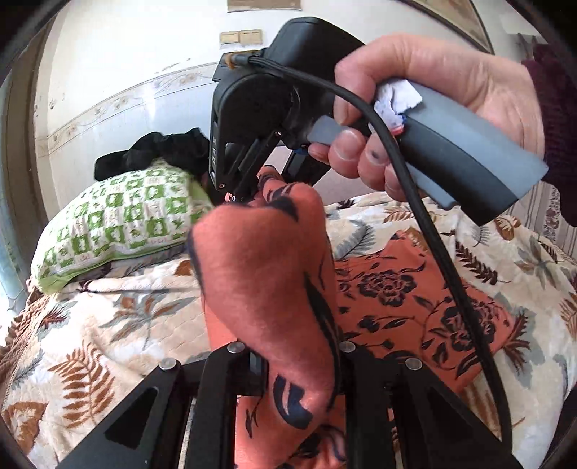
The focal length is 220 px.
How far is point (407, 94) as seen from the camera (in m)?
0.063

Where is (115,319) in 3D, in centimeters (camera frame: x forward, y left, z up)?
(25.6, 27.1, -11.2)

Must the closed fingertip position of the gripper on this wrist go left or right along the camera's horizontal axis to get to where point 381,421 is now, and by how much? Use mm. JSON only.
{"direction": "right", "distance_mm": 26}

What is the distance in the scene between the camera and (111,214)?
33.8 cm

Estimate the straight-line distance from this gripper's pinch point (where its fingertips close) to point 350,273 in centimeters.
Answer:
20.4

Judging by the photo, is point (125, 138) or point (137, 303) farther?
point (125, 138)

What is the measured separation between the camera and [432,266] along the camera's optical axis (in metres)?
0.269

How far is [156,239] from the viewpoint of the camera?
15.44 inches

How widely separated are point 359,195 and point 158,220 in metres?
0.538

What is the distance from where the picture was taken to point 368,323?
0.212 metres

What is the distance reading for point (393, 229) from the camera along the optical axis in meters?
0.470

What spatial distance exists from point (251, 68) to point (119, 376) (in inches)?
12.14

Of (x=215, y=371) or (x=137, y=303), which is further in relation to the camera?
(x=137, y=303)

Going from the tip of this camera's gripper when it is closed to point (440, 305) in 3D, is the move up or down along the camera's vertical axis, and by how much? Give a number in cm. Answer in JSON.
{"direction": "down", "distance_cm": 3.2}

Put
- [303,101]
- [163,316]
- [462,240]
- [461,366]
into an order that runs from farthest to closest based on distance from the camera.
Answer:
1. [462,240]
2. [163,316]
3. [461,366]
4. [303,101]

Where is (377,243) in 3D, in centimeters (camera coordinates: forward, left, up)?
(42.1, -18.2, 1.0)

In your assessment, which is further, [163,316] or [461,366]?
[163,316]

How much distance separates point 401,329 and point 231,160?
217 millimetres

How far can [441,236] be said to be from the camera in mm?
411

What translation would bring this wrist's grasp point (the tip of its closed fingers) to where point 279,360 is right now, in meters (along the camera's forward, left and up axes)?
(-0.067, 0.002, 0.000)

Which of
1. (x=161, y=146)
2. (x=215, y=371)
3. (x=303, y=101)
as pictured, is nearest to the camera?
(x=215, y=371)

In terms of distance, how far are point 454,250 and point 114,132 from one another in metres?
1.155

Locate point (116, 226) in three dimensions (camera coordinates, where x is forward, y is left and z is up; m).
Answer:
(0.342, 0.340, 0.043)

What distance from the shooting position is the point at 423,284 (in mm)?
246

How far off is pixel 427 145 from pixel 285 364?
0.304 ft

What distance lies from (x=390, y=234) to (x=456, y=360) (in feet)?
1.119

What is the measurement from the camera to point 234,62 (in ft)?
0.313
